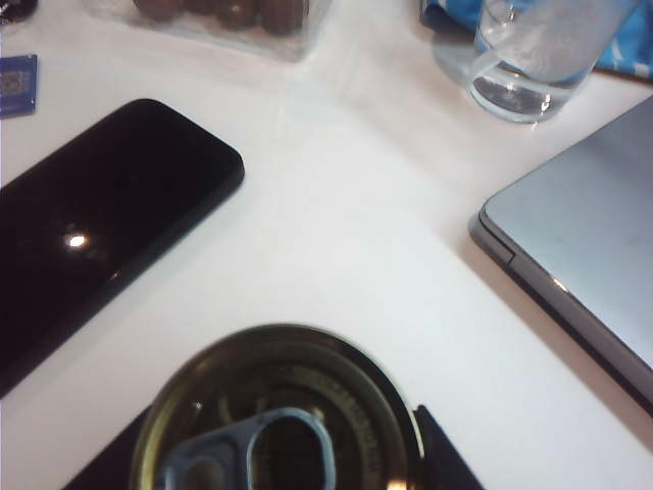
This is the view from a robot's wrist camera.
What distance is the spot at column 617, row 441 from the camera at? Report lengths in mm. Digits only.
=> 175
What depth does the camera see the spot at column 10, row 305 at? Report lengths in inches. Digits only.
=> 7.4
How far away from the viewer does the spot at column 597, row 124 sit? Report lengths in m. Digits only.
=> 0.270
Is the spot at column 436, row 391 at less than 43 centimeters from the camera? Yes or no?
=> Yes
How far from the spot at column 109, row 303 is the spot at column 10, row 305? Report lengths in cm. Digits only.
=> 3.6
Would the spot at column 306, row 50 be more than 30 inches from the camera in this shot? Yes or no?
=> No
